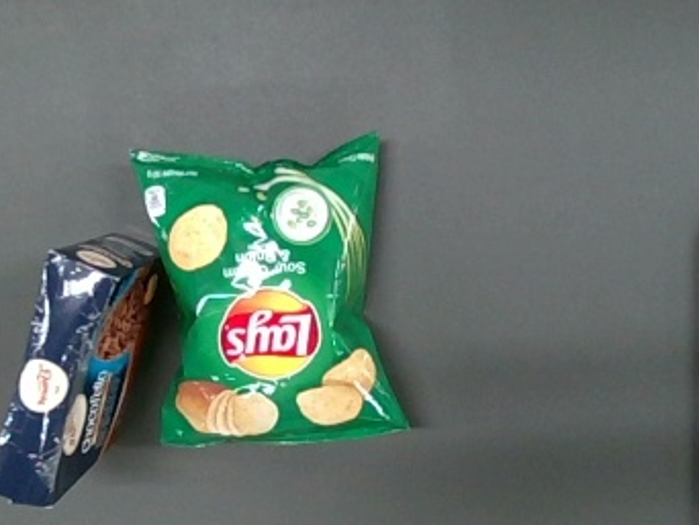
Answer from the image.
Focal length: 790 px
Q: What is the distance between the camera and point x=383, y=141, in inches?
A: roughly 20.9 in
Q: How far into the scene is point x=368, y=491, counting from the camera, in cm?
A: roughly 56.3 cm
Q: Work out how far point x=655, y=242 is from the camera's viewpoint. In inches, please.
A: roughly 21.2 in
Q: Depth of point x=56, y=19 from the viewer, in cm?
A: roughly 52.4 cm
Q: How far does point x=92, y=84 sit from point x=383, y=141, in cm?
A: roughly 19.4 cm
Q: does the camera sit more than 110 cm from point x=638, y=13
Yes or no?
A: no
